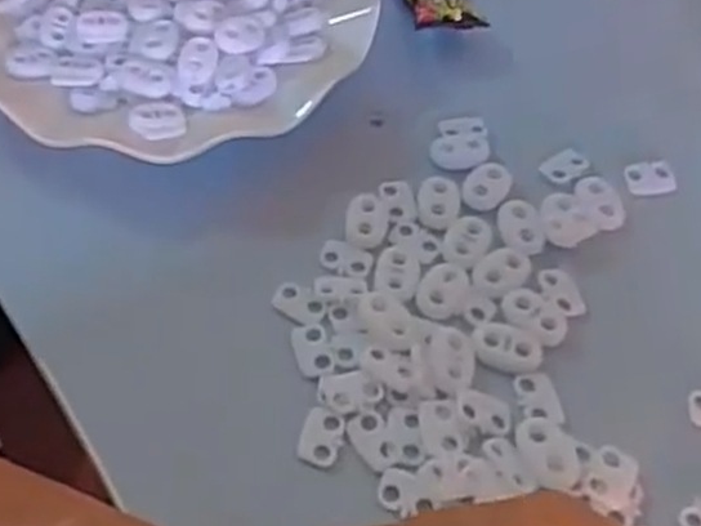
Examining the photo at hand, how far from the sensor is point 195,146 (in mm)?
346

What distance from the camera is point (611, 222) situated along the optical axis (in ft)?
1.220

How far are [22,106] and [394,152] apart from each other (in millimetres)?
148

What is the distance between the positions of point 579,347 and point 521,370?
0.023 metres

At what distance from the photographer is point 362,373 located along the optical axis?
0.326 meters

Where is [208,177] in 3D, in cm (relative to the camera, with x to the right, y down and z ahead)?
(-5.4, -3.2, 34.7)

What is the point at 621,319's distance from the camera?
35.4 cm

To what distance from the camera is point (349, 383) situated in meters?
0.323

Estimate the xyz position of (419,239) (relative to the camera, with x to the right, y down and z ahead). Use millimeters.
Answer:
(22, -10, 362)

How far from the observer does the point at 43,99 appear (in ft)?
1.172

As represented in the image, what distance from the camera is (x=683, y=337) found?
1.153 feet

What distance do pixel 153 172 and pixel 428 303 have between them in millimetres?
108

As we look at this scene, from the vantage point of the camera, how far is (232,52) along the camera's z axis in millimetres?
370

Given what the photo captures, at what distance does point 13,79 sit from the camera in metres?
0.363

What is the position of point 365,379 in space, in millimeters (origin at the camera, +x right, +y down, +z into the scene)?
(2, 36, 324)
